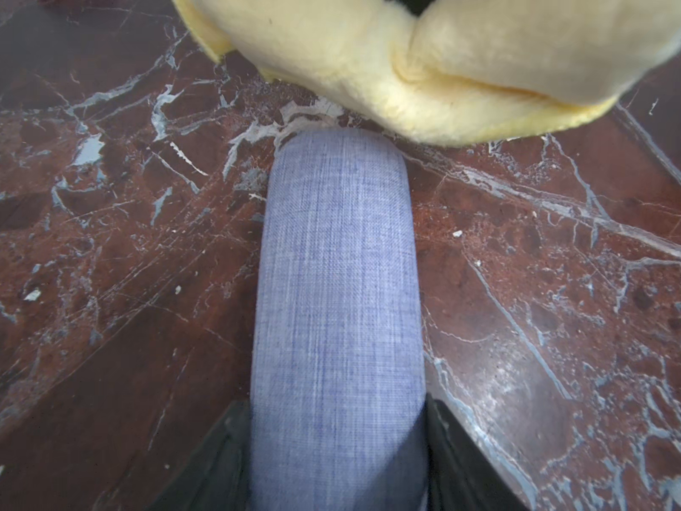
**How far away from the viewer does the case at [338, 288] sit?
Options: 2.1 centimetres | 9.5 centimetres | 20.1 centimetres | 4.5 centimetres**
9.5 centimetres

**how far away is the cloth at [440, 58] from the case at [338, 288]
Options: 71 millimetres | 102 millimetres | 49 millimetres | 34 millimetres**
71 millimetres

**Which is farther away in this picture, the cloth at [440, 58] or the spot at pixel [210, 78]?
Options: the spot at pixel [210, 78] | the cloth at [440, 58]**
the spot at pixel [210, 78]

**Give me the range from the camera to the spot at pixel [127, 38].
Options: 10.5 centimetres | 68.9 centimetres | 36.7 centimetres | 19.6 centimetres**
19.6 centimetres

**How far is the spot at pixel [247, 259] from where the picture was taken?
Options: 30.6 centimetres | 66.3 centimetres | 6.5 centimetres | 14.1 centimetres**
14.1 centimetres

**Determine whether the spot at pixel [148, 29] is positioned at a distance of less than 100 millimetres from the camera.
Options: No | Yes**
No

